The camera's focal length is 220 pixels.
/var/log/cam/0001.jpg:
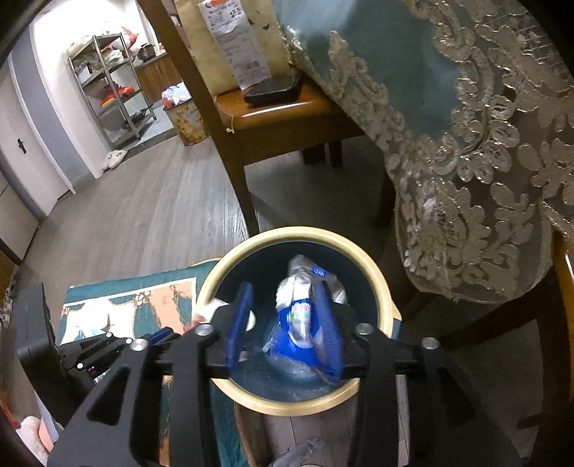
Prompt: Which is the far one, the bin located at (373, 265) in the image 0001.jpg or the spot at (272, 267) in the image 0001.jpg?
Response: The spot at (272, 267) in the image 0001.jpg.

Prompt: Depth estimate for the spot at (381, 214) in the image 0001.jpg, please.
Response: 58.5 centimetres.

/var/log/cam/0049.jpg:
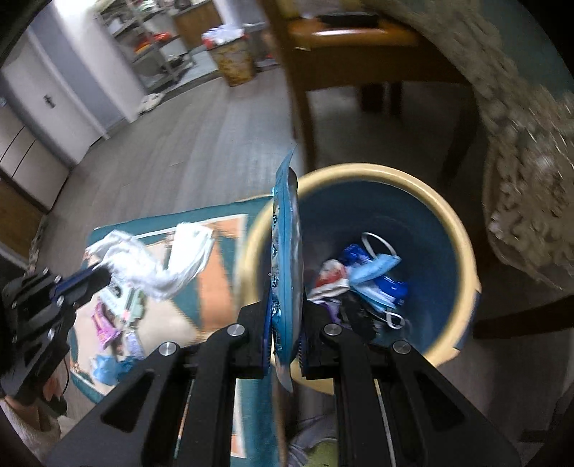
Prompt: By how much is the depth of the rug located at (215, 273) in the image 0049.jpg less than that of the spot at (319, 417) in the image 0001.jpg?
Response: 7.6 centimetres.

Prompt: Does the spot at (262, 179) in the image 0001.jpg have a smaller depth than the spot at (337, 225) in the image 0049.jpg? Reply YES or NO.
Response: NO.

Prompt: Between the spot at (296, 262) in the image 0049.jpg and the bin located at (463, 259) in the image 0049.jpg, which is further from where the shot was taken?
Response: The bin located at (463, 259) in the image 0049.jpg.

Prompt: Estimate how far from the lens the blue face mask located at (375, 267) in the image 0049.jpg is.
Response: 32.5 centimetres.

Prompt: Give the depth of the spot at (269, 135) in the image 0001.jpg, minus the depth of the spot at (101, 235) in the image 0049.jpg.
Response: -8.0 centimetres.

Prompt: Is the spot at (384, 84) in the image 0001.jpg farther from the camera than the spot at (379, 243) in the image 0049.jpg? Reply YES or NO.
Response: NO.

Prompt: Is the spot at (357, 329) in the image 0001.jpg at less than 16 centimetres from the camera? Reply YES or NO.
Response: YES.

